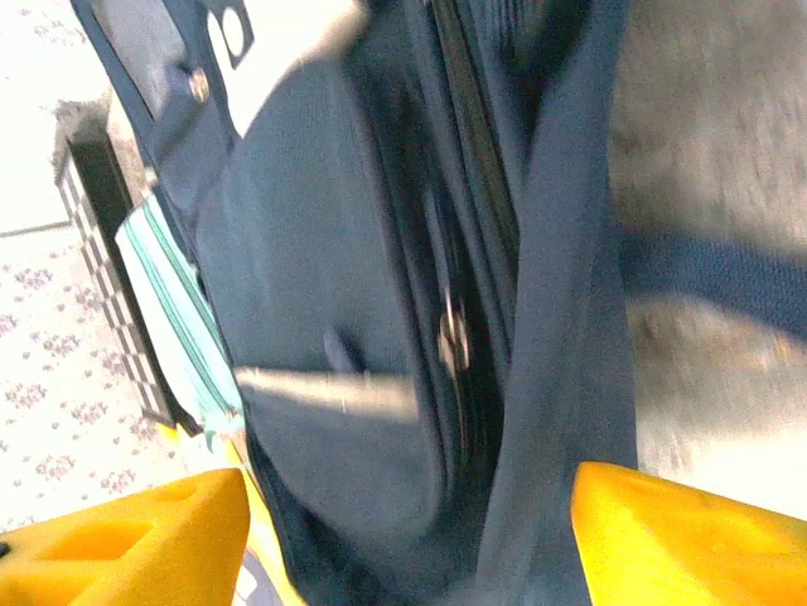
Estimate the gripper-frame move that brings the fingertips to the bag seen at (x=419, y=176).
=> Right by 0.003 m, up by 0.044 m, forward by 0.076 m
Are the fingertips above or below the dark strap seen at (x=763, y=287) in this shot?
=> Below
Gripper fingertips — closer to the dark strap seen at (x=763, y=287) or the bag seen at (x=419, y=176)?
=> The bag
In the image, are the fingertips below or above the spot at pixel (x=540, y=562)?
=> Above
